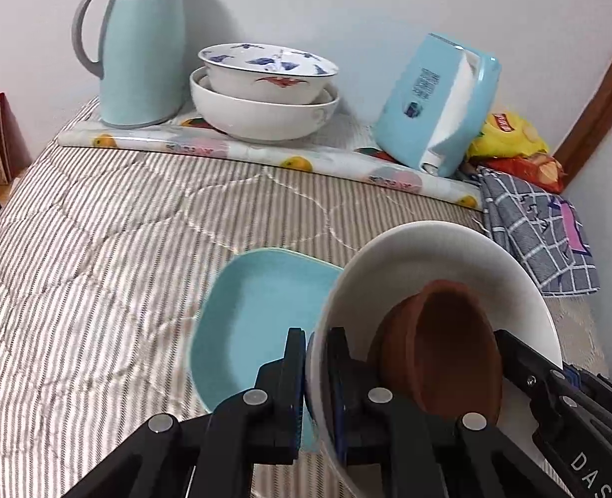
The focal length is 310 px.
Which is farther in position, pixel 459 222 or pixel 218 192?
pixel 459 222

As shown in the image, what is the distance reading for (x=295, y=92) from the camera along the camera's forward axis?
12.12 inches

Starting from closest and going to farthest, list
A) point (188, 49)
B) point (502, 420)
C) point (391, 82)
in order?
point (502, 420)
point (188, 49)
point (391, 82)

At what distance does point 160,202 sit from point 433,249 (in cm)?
26.6

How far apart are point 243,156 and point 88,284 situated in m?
0.217

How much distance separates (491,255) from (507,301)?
0.028 meters

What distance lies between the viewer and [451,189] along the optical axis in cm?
38.4

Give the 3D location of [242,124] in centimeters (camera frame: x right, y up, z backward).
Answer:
(-7.1, 13.7, -31.3)

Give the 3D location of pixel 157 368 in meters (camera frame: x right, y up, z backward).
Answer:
(-0.111, -0.087, -0.196)

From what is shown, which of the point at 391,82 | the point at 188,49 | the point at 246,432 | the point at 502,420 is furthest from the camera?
the point at 391,82

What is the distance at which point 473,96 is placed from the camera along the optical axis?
0.922 ft

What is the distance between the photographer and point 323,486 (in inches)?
6.64

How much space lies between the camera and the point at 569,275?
1.198 ft

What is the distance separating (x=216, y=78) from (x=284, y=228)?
0.194 metres

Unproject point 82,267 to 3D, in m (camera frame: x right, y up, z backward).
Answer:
(-0.204, -0.015, -0.224)

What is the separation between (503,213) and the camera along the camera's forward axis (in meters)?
0.349

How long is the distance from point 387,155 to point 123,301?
1.289ft

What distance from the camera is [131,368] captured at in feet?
0.623

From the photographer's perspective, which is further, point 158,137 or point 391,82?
point 391,82

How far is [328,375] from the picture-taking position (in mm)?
86

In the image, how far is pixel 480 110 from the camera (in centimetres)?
28.3

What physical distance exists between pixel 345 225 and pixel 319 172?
78mm
